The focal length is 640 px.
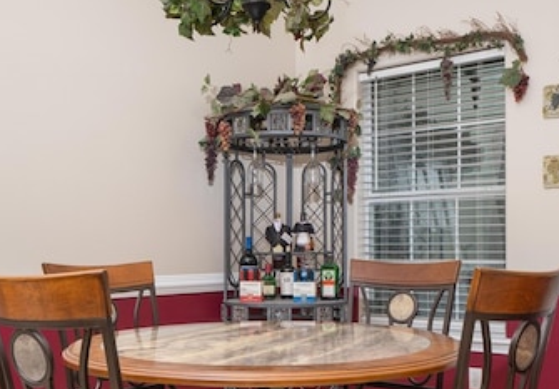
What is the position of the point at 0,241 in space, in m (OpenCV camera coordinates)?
(-1.13, 0.20, 2.71)

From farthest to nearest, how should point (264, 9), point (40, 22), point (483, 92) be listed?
point (483, 92)
point (40, 22)
point (264, 9)

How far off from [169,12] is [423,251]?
83.7 inches

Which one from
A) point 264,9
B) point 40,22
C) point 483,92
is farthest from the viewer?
point 483,92

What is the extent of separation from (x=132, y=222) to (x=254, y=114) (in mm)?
798

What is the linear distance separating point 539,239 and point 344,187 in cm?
105

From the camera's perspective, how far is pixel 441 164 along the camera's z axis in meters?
3.59

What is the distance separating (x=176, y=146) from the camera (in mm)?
3433

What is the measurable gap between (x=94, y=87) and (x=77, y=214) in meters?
0.60

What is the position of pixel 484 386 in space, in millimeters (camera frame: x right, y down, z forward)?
(476, 445, 1443)

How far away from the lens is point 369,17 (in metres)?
3.82

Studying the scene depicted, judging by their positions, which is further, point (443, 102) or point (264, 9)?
point (443, 102)

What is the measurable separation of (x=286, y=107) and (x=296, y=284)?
2.90 ft

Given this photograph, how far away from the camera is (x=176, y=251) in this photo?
3383mm

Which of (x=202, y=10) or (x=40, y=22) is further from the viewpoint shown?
(x=40, y=22)

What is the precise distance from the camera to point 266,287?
326cm

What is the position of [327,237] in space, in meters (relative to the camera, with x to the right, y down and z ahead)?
(0.28, 0.25, 3.68)

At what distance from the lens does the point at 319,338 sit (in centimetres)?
194

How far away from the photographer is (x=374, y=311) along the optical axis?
3756mm

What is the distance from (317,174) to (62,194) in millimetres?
1230

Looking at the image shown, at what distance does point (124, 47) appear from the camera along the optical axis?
3.24 m

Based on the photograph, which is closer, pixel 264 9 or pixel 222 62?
pixel 264 9

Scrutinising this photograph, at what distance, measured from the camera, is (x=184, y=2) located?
204 cm
